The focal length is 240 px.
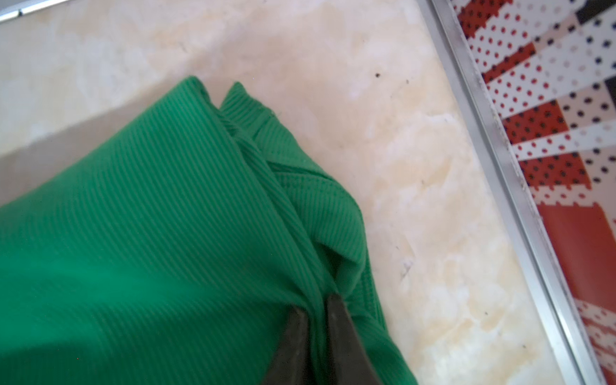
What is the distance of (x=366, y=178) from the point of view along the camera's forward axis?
0.112 metres

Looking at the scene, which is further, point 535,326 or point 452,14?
point 452,14

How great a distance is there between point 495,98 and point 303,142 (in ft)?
0.485

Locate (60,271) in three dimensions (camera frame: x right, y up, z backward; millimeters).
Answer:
(-83, -25, -84)

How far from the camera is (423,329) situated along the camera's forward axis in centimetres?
11.2

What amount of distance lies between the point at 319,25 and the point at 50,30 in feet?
0.400

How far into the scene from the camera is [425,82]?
0.373 ft

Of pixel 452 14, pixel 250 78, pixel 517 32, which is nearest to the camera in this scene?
pixel 250 78

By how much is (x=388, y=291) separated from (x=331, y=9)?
0.428 feet

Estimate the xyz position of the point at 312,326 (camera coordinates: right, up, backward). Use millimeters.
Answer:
(2, -41, -80)

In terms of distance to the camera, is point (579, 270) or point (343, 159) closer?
point (343, 159)

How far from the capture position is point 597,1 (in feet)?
0.317

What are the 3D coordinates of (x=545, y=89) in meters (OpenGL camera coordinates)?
(0.138, 0.056, -0.129)

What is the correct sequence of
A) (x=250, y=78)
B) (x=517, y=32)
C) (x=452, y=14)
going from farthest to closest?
(x=452, y=14) > (x=517, y=32) > (x=250, y=78)

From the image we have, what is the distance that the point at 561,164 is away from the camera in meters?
0.136

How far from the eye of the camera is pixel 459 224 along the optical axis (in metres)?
0.113

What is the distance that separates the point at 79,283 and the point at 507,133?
0.242m

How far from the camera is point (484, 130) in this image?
0.161 m

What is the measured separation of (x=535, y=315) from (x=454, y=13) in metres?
0.184

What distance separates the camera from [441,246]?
113mm

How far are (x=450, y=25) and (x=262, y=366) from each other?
0.724ft

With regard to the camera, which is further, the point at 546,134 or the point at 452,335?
the point at 546,134

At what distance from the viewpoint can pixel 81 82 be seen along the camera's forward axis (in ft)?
0.356
